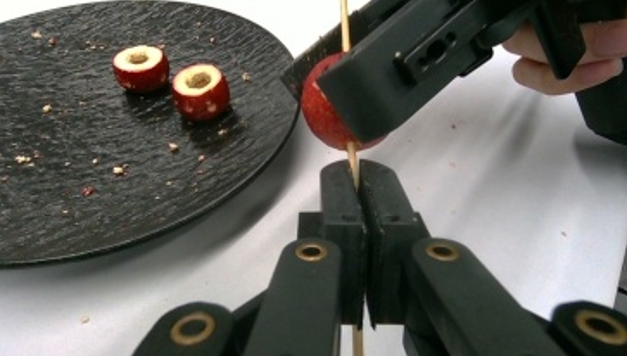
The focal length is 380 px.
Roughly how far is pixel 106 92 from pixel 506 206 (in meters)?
0.228

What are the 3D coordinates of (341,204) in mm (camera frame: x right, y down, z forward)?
(6, 6, 86)

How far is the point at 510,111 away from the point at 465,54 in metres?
0.161

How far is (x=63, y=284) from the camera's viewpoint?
0.149 meters

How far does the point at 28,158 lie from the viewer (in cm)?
17.8

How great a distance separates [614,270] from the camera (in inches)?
6.46

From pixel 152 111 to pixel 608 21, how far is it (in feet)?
0.688

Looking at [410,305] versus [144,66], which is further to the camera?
[144,66]

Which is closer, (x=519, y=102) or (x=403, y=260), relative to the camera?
(x=403, y=260)

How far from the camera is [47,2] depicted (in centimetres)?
30.2

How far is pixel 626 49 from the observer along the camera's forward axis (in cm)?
12.9

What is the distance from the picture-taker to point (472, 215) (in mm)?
181

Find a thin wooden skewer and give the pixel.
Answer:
[342,6]

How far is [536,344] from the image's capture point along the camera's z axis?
4.9 centimetres

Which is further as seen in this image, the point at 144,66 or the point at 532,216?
the point at 144,66

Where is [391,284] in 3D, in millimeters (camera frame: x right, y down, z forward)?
(16, 22, 79)

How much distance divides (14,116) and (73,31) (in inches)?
3.16

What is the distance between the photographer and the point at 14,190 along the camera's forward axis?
162mm
